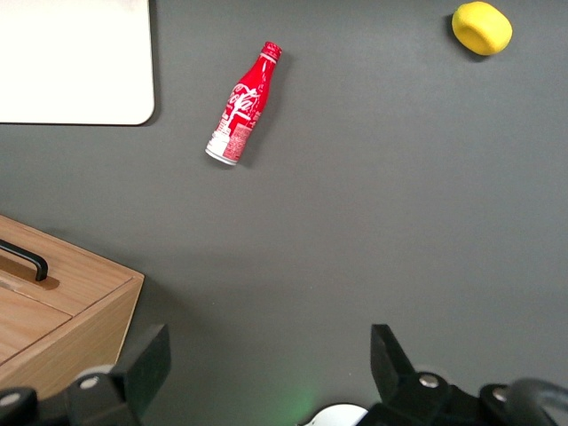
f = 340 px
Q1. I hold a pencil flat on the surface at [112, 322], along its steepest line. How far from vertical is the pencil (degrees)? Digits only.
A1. 2

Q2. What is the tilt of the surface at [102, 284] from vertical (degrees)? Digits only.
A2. 0

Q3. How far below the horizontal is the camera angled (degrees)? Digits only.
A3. 78

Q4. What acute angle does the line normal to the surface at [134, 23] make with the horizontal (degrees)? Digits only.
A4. 89

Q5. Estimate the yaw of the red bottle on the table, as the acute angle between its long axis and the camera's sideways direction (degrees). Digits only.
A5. 62

